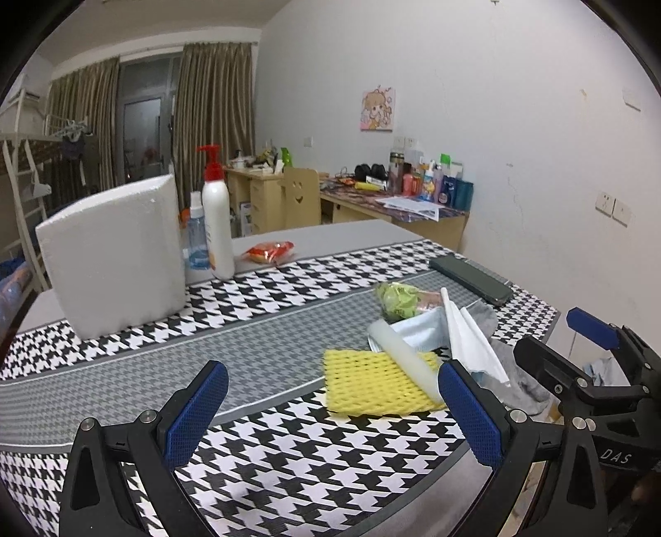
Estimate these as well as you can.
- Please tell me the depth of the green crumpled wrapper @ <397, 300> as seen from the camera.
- 27.9 cm
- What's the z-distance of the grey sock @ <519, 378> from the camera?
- 20.2 cm
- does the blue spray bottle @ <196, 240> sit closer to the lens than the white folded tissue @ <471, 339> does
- no
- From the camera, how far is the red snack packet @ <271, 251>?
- 41.0 cm
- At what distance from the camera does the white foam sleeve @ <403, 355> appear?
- 22.2 cm
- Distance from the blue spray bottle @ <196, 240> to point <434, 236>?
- 89.0 cm
